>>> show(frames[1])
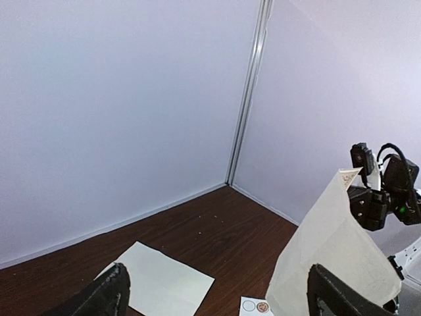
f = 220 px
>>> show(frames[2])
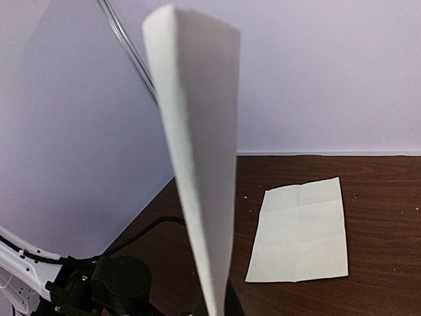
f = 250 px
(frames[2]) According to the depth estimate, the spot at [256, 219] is 21.7 inches from the camera.
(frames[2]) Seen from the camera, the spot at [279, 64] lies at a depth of 22.2 inches.
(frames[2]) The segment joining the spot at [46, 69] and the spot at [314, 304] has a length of 35.4 inches.
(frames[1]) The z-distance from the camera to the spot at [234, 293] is 19.8 inches.
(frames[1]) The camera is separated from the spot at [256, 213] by 33.6 inches.
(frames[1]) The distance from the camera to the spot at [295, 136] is 32.3 inches.
